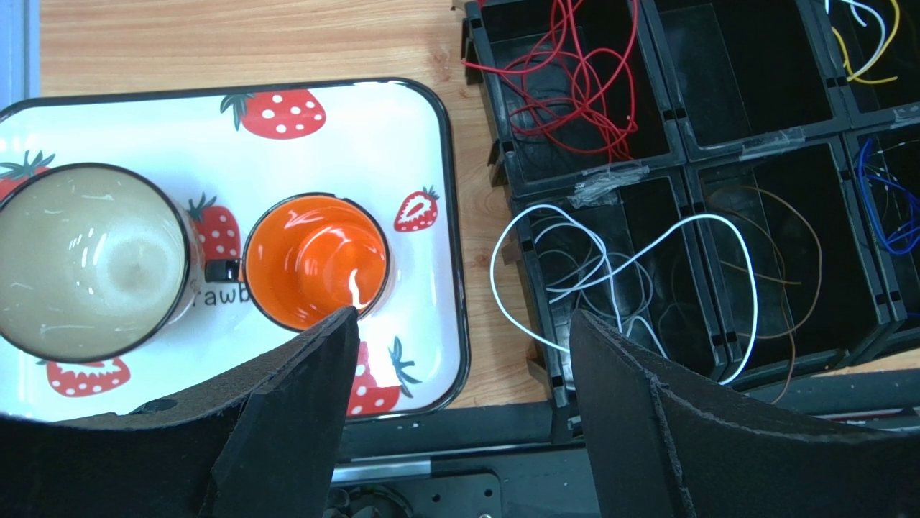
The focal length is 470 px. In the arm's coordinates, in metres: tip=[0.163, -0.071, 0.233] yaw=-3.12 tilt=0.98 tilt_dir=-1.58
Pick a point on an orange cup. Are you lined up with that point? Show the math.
Orange cup: pixel (313, 259)
Where the gripper would land if lowered vertically: (450, 315)
Error right in the image ≈ -0.106 m
Error up in the image ≈ 0.041 m
Image right, in the arm's axes = (cos(yaw), sin(yaw)) = (cos(-3.12), sin(-3.12)) = (-1.000, -0.022)
Image up, in the arm's axes = (-sin(yaw), cos(yaw)) = (0.022, -1.000)
Move = error right × image right + error up × image up = -0.106 × (-1.000, -0.022) + 0.041 × (0.022, -1.000) = (0.107, -0.039) m
New position = tip + move = (0.163, -0.071) + (0.107, -0.039) = (0.270, -0.110) m
Distance to move = √(0.107² + (-0.039)²) = 0.114 m
Lined up (within 0.02 m)? 0.114 ≥ 0.02, so no
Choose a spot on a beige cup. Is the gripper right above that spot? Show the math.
Beige cup: pixel (92, 259)
Where the gripper would land if lowered vertically: (450, 315)
Error right in the image ≈ -0.264 m
Error up in the image ≈ 0.037 m
Image right, in the arm's axes = (cos(yaw), sin(yaw)) = (cos(-3.12), sin(-3.12)) = (-1.000, -0.022)
Image up, in the arm's axes = (-sin(yaw), cos(yaw)) = (0.022, -1.000)
Move = error right × image right + error up × image up = -0.264 × (-1.000, -0.022) + 0.037 × (0.022, -1.000) = (0.265, -0.031) m
New position = tip + move = (0.163, -0.071) + (0.265, -0.031) = (0.428, -0.102) m
Distance to move = √(0.265² + (-0.031)²) = 0.267 m
Lined up (within 0.02 m)? 0.267 ≥ 0.02, so no
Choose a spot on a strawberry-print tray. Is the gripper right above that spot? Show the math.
Strawberry-print tray: pixel (356, 162)
Where the gripper would land if lowered vertically: (450, 315)
Error right in the image ≈ -0.078 m
Error up in the image ≈ 0.122 m
Image right, in the arm's axes = (cos(yaw), sin(yaw)) = (cos(-3.12), sin(-3.12)) = (-1.000, -0.022)
Image up, in the arm's axes = (-sin(yaw), cos(yaw)) = (0.022, -1.000)
Move = error right × image right + error up × image up = -0.078 × (-1.000, -0.022) + 0.122 × (0.022, -1.000) = (0.081, -0.120) m
New position = tip + move = (0.163, -0.071) + (0.081, -0.120) = (0.244, -0.191) m
Distance to move = √(0.081² + (-0.120)²) = 0.145 m
Lined up (within 0.02 m)? 0.145 ≥ 0.02, so no
